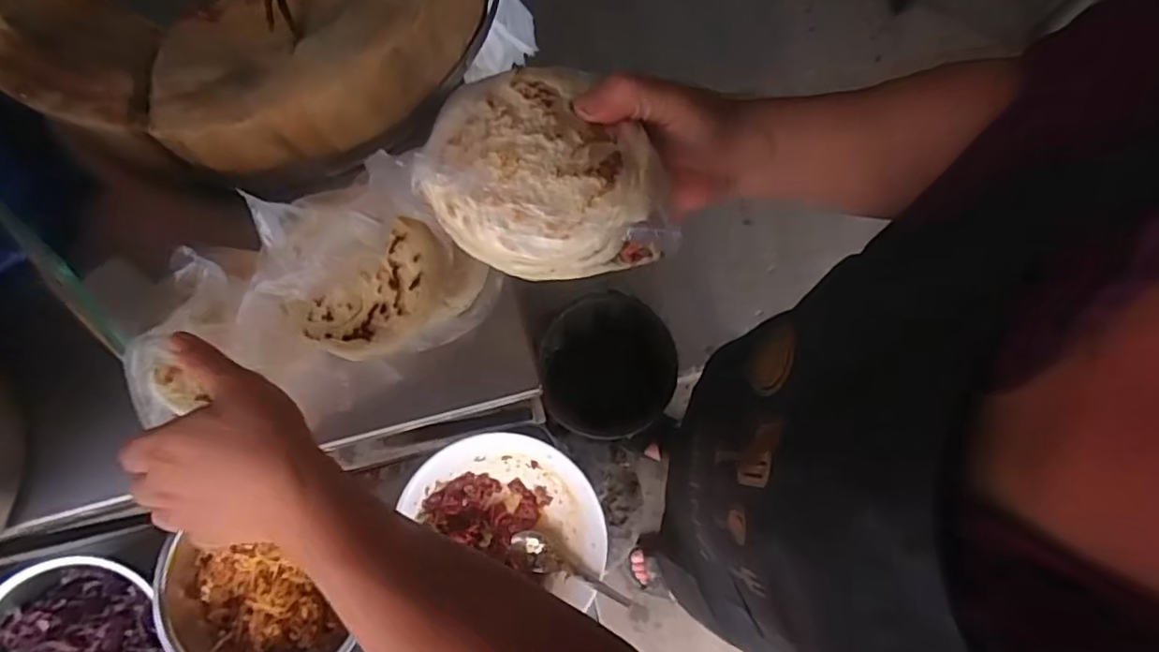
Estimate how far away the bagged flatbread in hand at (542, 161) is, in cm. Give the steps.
Opposite edges: (414, 174), (661, 174)
Physical size parallel to the image plane ≈ 13.9 cm
Size in pixels = 661 - 414 = 247 px
Focal length ≈ 630 px
Distance from the camera = focal length · physical size / size in pixels = 630 · 13.9 / 247 = 35.5 cm
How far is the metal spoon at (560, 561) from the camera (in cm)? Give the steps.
Opposite edges: (519, 532), (627, 607)
Physical size parallel to the image plane ≈ 14.1 cm
Size in pixels = √((627 - 519)² + (607 - 532)²) = 131 px
Distance from the camera = focal length · physical size / size in pixels = 630 · 14.1 / 131 = 67.8 cm
